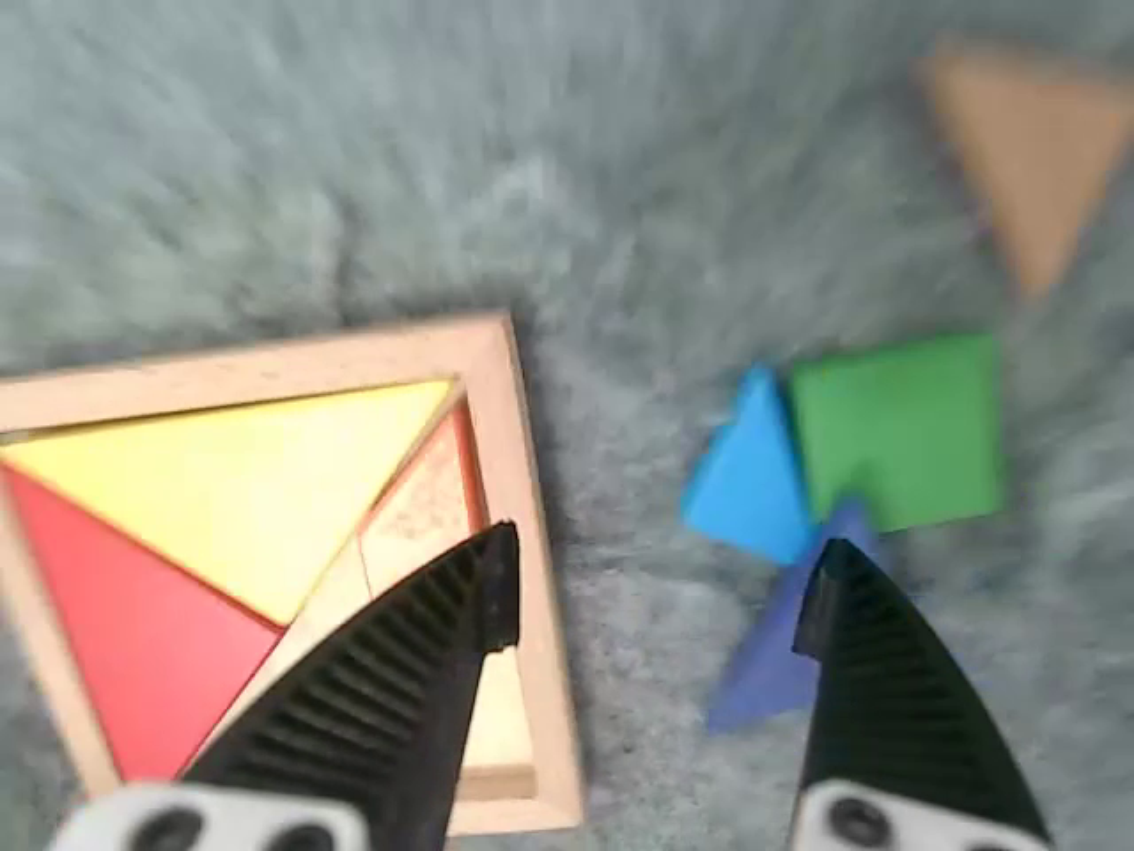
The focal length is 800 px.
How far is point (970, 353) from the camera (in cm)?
14.4
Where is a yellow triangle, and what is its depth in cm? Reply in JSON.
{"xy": [250, 495], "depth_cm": 15.8}
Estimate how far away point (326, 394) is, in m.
0.150
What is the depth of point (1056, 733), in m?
0.178
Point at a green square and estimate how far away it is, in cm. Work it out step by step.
Position in the image: (899, 421)
Endpoints: (800, 454), (998, 419)
Span in pixels = sqrt((998 - 800)^2 + (454 - 419)^2) = 201 px
Real span: about 3.7 cm
Distance from the camera = focal length * real span / span in pixels = 800 * 3.7 / 201 = 14.7 cm
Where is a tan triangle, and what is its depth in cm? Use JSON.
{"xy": [1037, 128], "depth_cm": 13.1}
